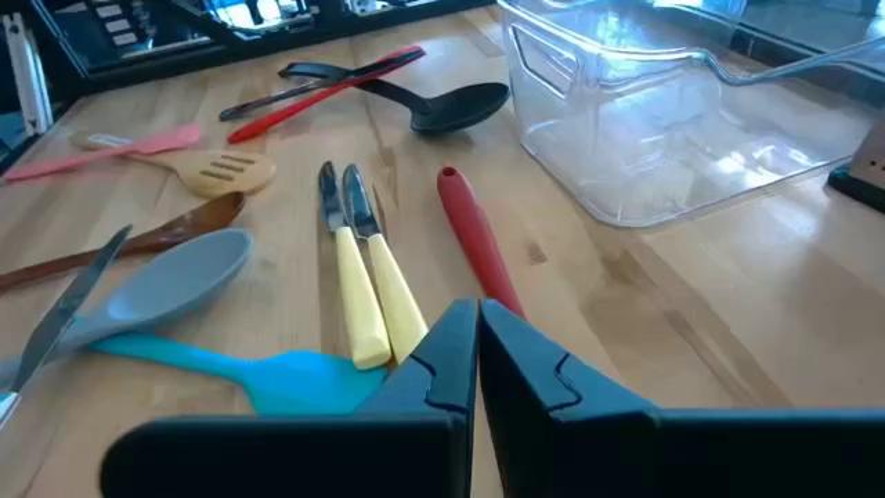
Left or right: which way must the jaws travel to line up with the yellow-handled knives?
left
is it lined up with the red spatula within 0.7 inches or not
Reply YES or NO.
NO
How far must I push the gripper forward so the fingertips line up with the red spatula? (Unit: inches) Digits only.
6.1
